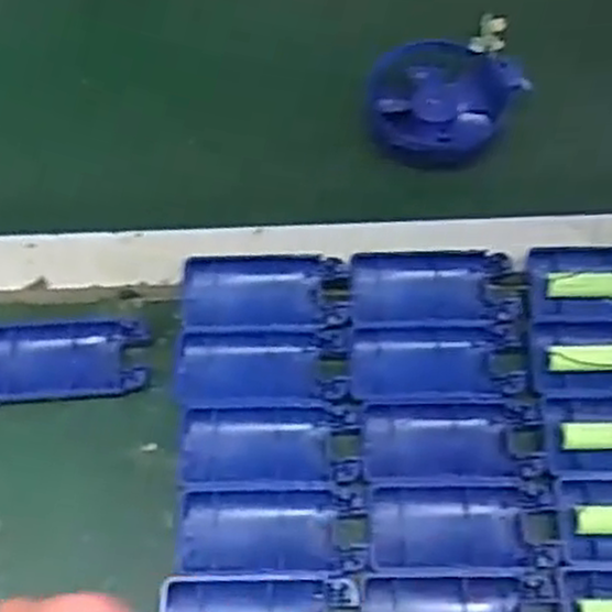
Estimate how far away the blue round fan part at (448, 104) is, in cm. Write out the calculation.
Endpoints: (367, 87), (531, 87)
True span ≈ 10.7 cm
Apparent span = 531 - 367 = 164 px
Focal length ≈ 870 px
Depth = focal length · true span / apparent span = 870 · 10.7 / 164 = 56.8 cm
